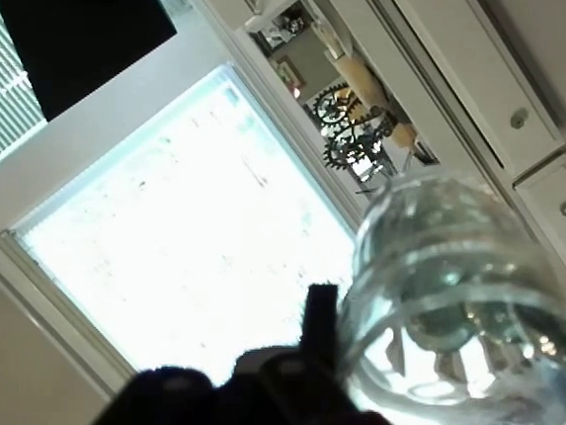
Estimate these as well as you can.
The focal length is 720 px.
I want to know how far the spot at pixel (394, 294) is from the camera. In cm, please.

15 cm or so.

Does the spot at pixel (134, 360) fall at a range of less than 500 cm from the camera? Return a boolean.

True

Tell me which of the spot at pixel (373, 62) and the spot at pixel (123, 131) is more distant from the lens.

The spot at pixel (123, 131) sits farther back.

